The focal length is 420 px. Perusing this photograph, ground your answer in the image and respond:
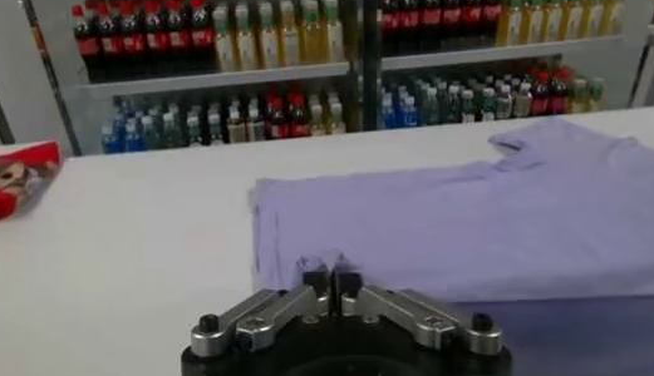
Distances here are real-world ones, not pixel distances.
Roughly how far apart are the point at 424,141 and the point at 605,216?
25.1cm

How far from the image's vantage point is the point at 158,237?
442mm

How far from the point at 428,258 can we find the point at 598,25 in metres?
1.515

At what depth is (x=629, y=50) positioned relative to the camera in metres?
1.509

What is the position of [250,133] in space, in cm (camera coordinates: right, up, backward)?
(-27.1, 19.2, -144.2)

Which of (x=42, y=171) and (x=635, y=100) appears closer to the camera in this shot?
(x=42, y=171)

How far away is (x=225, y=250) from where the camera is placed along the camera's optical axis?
1.383 ft

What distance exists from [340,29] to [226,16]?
371 mm

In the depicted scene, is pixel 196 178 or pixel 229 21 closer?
pixel 196 178

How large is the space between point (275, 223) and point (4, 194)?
0.329m

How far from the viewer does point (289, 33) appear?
1.323m

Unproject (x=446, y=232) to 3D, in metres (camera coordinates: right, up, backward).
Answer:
(0.122, -0.046, -0.433)

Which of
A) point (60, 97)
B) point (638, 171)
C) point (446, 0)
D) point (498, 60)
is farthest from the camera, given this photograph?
point (498, 60)

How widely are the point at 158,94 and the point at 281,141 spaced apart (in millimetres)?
1134

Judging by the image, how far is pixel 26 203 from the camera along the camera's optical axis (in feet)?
1.660

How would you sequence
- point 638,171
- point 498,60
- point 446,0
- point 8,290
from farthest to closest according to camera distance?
point 498,60 → point 446,0 → point 638,171 → point 8,290

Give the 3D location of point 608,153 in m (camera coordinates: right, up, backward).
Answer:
(0.373, 0.046, -0.565)

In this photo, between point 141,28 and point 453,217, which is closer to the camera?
point 453,217

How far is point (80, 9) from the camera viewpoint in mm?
1219

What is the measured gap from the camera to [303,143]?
0.634 meters

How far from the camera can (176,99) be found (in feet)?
5.104

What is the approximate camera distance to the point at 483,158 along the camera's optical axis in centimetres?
57.1

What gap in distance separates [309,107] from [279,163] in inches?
37.88
